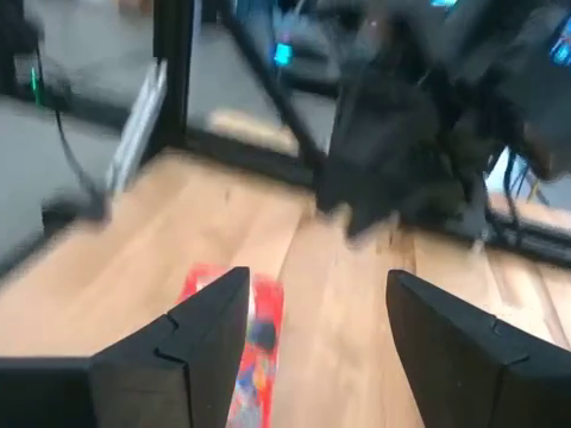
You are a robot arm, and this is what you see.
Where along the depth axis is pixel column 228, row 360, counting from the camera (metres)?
About 0.083 m from the camera.
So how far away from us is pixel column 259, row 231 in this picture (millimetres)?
That's 419 mm.
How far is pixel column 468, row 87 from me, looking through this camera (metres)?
Looks like 0.195 m.
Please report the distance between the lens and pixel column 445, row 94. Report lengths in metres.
Roughly 0.199 m from the viewpoint.
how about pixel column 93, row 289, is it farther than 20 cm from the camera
yes
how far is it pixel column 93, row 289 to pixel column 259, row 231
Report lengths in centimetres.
Somewhere around 17.2 cm.
